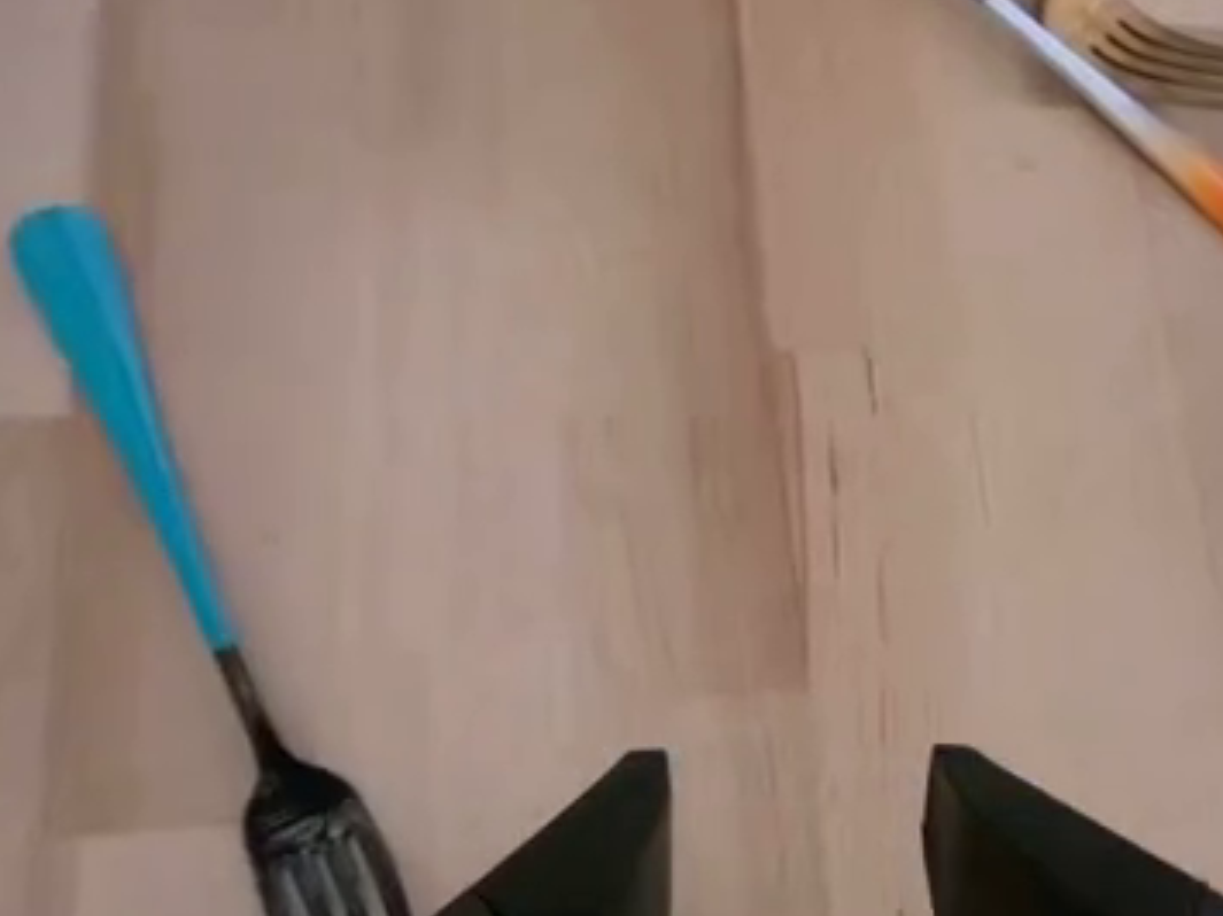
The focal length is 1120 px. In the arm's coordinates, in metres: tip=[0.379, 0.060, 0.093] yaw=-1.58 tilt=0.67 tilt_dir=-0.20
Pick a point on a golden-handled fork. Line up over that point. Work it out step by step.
Golden-handled fork: at (1183, 70)
Spot straight below the gripper: (682, 859)
Offset right in the image ≈ 0.123 m
Offset up in the image ≈ 0.190 m
Image right, in the arm's axes = (cos(yaw), sin(yaw)) = (cos(-1.58), sin(-1.58)) = (-0.009, -1.000)
Image up, in the arm's axes = (-sin(yaw), cos(yaw)) = (1.000, -0.009)
Move = offset right × image right + offset up × image up = 0.123 × (-0.009, -1.000) + 0.190 × (1.000, -0.009) = (0.189, -0.125) m
Target = tip + move = (0.379, 0.060) + (0.189, -0.125) = (0.568, -0.065) m
Distance to move = √(0.189² + (-0.125)²) = 0.227 m
Already lined up (within 0.02 m)? 0.227 ≥ 0.02, so no
